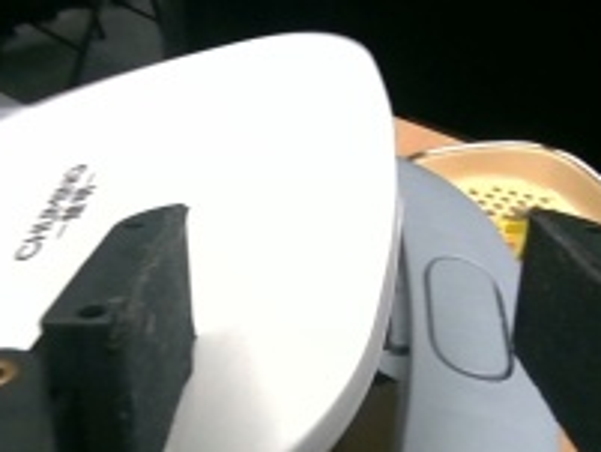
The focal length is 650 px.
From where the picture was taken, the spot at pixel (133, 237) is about 97 mm away.
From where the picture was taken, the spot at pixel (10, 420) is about 65 mm away.
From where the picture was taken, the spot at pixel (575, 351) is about 92 mm away.
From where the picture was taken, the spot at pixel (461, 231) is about 188 mm away.
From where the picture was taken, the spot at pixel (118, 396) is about 76 mm away.
